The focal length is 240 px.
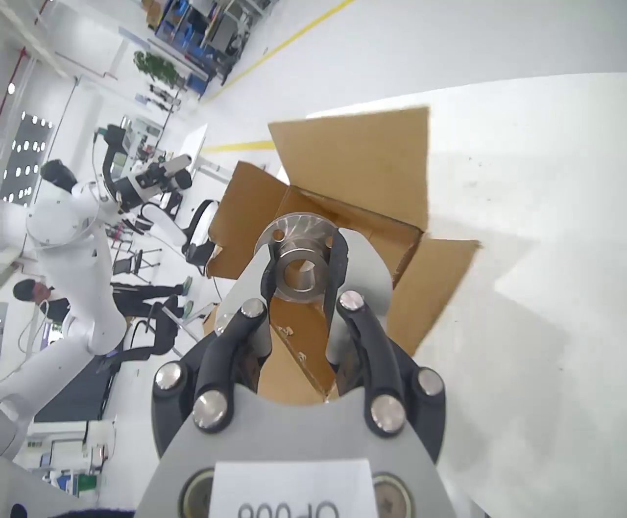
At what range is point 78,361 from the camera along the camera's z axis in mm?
486

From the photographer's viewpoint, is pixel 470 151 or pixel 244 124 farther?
pixel 244 124

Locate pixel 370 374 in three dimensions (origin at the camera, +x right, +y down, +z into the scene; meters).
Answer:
(0.019, 0.035, 0.065)

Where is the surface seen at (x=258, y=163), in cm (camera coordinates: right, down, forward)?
(-45.6, -91.1, 245.1)

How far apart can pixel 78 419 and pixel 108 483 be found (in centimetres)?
139.9

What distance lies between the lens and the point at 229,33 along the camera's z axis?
4149 mm

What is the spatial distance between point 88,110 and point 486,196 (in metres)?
8.031

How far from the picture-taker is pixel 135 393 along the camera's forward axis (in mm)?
3440

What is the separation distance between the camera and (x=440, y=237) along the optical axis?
1.263ft

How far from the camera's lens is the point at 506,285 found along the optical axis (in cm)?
30.1

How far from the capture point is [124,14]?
3.999 m

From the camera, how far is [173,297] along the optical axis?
1.932 meters

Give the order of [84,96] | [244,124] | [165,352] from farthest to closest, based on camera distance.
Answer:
1. [84,96]
2. [244,124]
3. [165,352]

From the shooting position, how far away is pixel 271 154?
2.299 m

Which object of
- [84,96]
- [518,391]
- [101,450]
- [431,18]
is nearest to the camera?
[518,391]

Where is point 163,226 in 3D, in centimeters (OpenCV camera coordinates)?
(-127.1, -22.4, 214.1)

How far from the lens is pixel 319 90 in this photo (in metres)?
1.946

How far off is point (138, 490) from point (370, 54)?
5.045 metres

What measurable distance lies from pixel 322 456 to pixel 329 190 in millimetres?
341

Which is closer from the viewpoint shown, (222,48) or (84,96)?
(222,48)

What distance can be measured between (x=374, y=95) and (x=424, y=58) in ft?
1.094

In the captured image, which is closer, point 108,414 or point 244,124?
point 244,124

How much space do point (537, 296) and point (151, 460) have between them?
3798 mm
